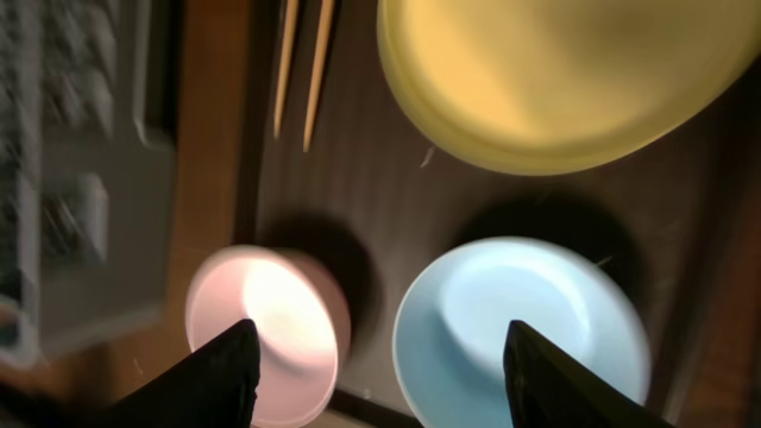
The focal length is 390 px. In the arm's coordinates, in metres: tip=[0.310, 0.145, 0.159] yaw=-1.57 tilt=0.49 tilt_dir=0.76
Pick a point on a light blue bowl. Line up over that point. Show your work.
Light blue bowl: pixel (503, 279)
Spot straight below the gripper: (459, 253)
Error right in the picture ~ 0.025 m
Error up in the picture ~ -0.017 m
Picture right, in the arm's axes = (cos(yaw), sin(yaw)) = (cos(-1.57), sin(-1.57)) = (0.001, -1.000)
Picture up, in the arm's axes = (-sin(yaw), cos(yaw)) = (1.000, 0.001)
Move = error right * picture right + error up * picture up = 0.025 * (0.001, -1.000) + (-0.017) * (1.000, 0.001) = (-0.017, -0.025) m
Goal = tip + move = (0.310, 0.145) + (-0.017, -0.025) = (0.293, 0.120) m
Length of the move = sqrt((-0.017)**2 + (-0.025)**2) = 0.030 m
Already lined up (within 0.02 m)? 0.030 >= 0.02, so no
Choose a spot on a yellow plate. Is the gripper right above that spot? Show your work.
Yellow plate: pixel (503, 153)
Spot straight below the gripper: (459, 253)
Error right in the picture ~ 0.022 m
Error up in the picture ~ 0.059 m
Picture right, in the arm's axes = (cos(yaw), sin(yaw)) = (cos(-1.57), sin(-1.57)) = (0.001, -1.000)
Picture up, in the arm's axes = (-sin(yaw), cos(yaw)) = (1.000, 0.001)
Move = error right * picture right + error up * picture up = 0.022 * (0.001, -1.000) + 0.059 * (1.000, 0.001) = (0.059, -0.022) m
Goal = tip + move = (0.310, 0.145) + (0.059, -0.022) = (0.369, 0.123) m
Length of the move = sqrt(0.059**2 + (-0.022)**2) = 0.063 m
Lined up (within 0.02 m)? 0.063 >= 0.02, so no
